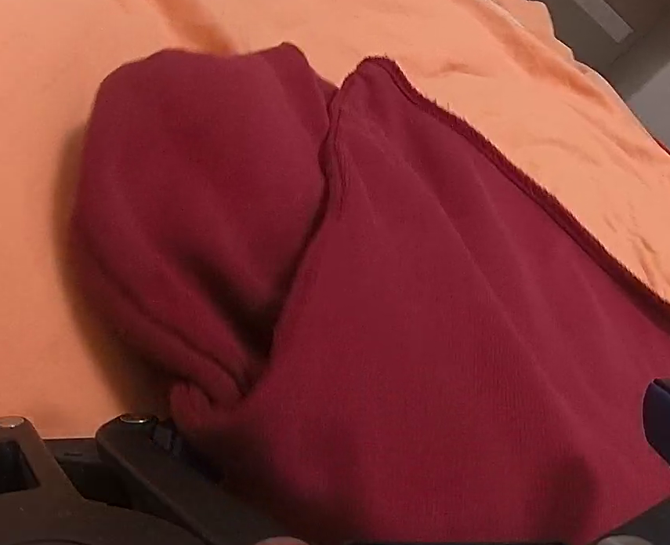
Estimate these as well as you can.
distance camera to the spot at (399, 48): 0.38 m
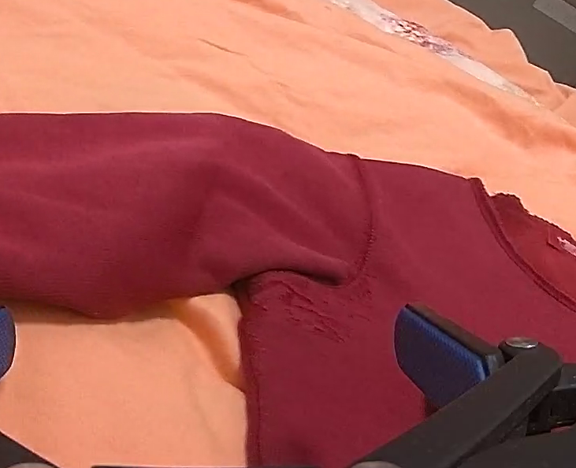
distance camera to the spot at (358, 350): 0.26 m
